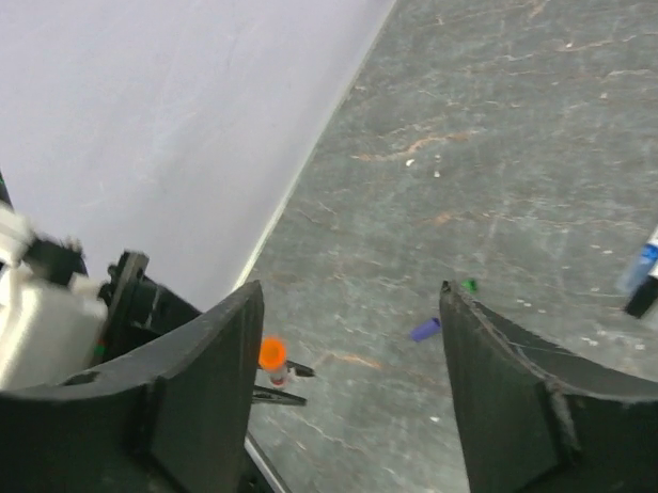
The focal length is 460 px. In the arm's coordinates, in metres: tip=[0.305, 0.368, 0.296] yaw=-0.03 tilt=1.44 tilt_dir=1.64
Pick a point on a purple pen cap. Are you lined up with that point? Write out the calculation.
Purple pen cap: at (429, 328)
Spot straight below the gripper: (588, 407)
Gap right in the image ≈ -0.125 m
Gap up in the image ≈ 0.085 m
Image right, in the arm's axes = (cos(yaw), sin(yaw)) = (cos(-0.03), sin(-0.03)) = (1.000, -0.030)
Image up, in the arm's axes = (-sin(yaw), cos(yaw)) = (0.030, 1.000)
Move = gap right × image right + gap up × image up = -0.125 × (1.000, -0.030) + 0.085 × (0.030, 1.000) = (-0.122, 0.089) m
Target = tip + move = (0.305, 0.368) + (-0.122, 0.089) = (0.183, 0.457) m
Distance to move = √((-0.122)² + 0.089²) = 0.151 m
Lined up (within 0.02 m)? 0.151 ≥ 0.02, so no
